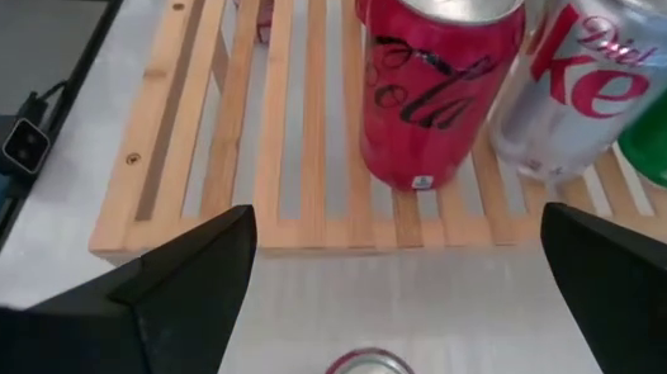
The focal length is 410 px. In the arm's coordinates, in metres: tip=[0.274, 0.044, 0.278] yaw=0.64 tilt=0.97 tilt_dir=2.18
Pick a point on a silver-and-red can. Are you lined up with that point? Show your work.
Silver-and-red can: at (368, 369)
Spot straight below the gripper: (370, 348)
Offset right in the picture ≈ -0.001 m
Offset up in the picture ≈ -0.012 m
Picture right, in the arm's axes = (cos(yaw), sin(yaw)) = (cos(0.64), sin(0.64)) = (0.802, 0.597)
Picture up, in the arm's axes = (-sin(yaw), cos(yaw)) = (-0.597, 0.802)
Move = offset right × picture right + offset up × picture up = -0.001 × (0.802, 0.597) + (-0.012) × (-0.597, 0.802) = (0.006, -0.010) m
Goal = tip + move = (0.274, 0.044) + (0.006, -0.010) = (0.280, 0.034) m
Distance to move = √(0.006² + (-0.010)²) = 0.012 m
Lined up (within 0.02 m)? 0.012 < 0.02, so yes
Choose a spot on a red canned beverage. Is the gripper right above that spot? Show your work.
Red canned beverage: at (446, 8)
Spot straight below the gripper: (370, 348)
Offset right in the picture ≈ 0.020 m
Offset up in the picture ≈ 0.081 m
Picture right, in the arm's axes = (cos(yaw), sin(yaw)) = (cos(0.64), sin(0.64)) = (0.802, 0.597)
Picture up, in the arm's axes = (-sin(yaw), cos(yaw)) = (-0.597, 0.802)
Move = offset right × picture right + offset up × picture up = 0.020 × (0.802, 0.597) + 0.081 × (-0.597, 0.802) = (-0.032, 0.077) m
Goal = tip + move = (0.274, 0.044) + (-0.032, 0.077) = (0.242, 0.121) m
Distance to move = √((-0.032)² + 0.077²) = 0.083 m
Lined up (within 0.02 m)? 0.083 ≥ 0.02, so no
